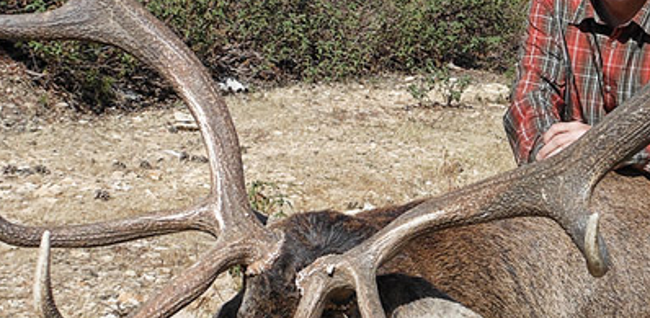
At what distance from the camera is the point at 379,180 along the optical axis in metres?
8.87

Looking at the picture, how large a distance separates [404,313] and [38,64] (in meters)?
8.29

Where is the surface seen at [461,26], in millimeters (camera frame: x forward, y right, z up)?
(14506, 1964, 1903)

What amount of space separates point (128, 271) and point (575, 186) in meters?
3.80

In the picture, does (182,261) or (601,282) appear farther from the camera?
(182,261)

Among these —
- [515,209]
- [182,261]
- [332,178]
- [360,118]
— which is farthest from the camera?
[360,118]

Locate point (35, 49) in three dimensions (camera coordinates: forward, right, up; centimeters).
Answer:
(1102, -289, 109)

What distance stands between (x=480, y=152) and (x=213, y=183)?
21.3 ft

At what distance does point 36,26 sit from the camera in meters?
4.32

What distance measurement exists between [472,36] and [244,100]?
4.48m

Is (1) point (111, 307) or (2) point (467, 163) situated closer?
(1) point (111, 307)

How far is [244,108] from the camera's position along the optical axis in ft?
37.1

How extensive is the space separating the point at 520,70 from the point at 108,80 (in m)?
5.93

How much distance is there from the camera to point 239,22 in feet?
41.0

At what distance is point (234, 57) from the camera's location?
488 inches

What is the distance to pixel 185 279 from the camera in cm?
367

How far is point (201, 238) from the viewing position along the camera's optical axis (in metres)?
7.46

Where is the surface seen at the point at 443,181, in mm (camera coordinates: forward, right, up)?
(8896, 1049, -199)

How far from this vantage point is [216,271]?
3680 millimetres

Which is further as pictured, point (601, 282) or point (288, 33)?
point (288, 33)

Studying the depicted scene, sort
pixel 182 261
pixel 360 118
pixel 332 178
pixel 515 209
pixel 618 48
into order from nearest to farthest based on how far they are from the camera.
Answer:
pixel 515 209 < pixel 618 48 < pixel 182 261 < pixel 332 178 < pixel 360 118

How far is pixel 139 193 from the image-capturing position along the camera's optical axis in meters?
8.36

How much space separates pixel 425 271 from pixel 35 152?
618 centimetres
